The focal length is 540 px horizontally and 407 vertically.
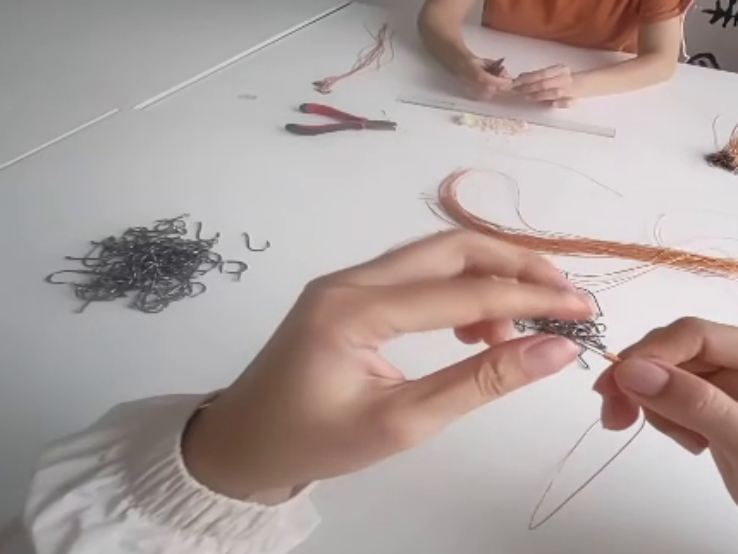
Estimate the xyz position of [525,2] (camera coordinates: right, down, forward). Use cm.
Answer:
(25.1, -61.4, 85.5)

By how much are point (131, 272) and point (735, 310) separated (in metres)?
0.521

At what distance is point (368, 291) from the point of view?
17.2cm

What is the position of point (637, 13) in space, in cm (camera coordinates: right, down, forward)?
(42.0, -57.5, 77.4)

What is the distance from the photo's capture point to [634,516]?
308mm

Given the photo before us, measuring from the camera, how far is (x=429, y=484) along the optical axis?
339 millimetres

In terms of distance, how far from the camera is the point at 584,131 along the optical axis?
0.691 meters

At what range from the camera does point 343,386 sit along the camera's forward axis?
0.563 feet

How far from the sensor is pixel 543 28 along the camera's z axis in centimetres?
89.4

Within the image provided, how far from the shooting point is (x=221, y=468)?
195 millimetres

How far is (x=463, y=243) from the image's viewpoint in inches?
7.63

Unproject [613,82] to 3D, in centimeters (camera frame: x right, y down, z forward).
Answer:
(36.2, -39.8, 74.8)

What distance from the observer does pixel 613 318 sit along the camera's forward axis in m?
0.435
